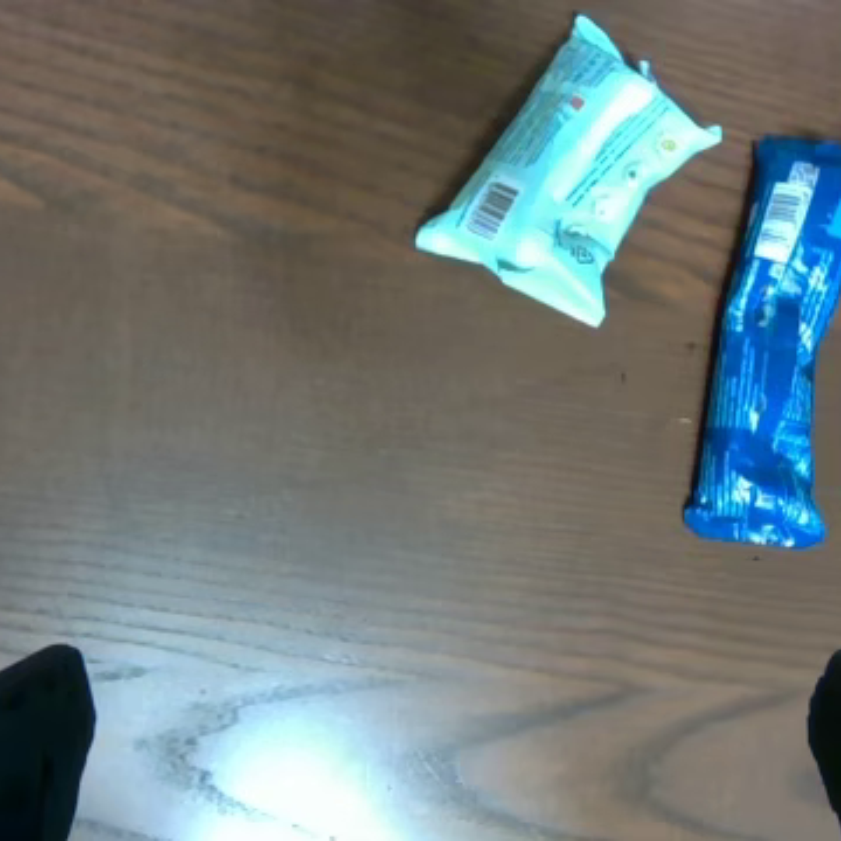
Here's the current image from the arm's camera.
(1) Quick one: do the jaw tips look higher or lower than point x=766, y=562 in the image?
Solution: lower
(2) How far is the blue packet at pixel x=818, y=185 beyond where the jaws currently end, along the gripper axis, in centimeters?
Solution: 28.3 cm
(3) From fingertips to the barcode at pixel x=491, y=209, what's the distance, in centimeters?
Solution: 24.7 cm
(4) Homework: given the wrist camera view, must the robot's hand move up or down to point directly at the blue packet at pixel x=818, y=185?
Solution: up
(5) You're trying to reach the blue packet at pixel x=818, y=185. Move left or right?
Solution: right
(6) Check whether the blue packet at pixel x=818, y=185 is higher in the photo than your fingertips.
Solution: yes
